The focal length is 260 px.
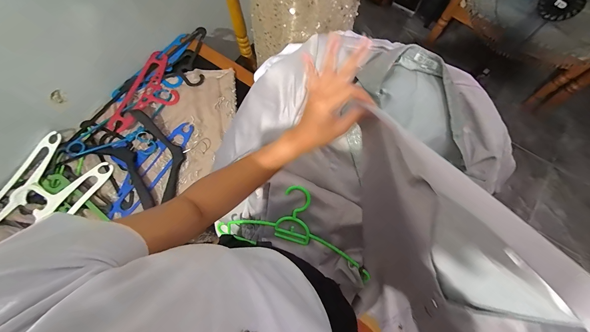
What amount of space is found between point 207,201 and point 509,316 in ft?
1.330

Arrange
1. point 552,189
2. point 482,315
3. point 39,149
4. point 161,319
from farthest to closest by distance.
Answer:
point 552,189 > point 39,149 > point 482,315 > point 161,319

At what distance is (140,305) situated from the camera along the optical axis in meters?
0.172

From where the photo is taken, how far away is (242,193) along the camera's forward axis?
376 mm

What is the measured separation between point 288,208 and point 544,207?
1.616m

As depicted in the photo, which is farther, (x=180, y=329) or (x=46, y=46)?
(x=46, y=46)

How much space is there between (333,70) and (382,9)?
6.368ft

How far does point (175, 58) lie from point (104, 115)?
34.6cm

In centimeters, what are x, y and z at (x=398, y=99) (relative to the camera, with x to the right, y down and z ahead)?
(20.8, -13.4, 51.4)

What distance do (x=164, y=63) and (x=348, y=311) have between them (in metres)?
1.073

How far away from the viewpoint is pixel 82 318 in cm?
15.1

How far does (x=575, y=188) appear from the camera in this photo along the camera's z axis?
4.586 ft

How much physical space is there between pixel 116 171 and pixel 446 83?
99.3 cm

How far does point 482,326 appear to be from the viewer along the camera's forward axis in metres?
0.327

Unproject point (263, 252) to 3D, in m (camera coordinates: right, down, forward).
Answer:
(-0.047, 0.131, 0.386)

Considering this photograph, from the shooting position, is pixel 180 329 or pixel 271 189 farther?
pixel 271 189

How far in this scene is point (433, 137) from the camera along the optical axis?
53.2 cm

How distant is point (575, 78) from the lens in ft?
4.168

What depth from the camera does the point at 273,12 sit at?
69.3 cm

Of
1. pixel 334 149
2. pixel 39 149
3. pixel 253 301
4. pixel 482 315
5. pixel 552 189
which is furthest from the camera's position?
pixel 552 189

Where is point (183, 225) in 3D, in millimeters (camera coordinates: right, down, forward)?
(-147, 78, 338)

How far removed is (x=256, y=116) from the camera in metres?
0.601

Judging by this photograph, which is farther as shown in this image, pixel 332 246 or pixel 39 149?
pixel 39 149
